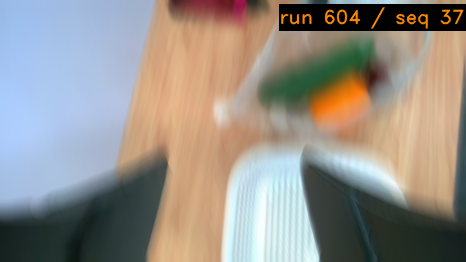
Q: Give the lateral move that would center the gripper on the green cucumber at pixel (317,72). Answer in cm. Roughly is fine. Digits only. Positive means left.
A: -10
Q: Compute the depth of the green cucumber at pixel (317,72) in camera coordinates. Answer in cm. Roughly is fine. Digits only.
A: 29
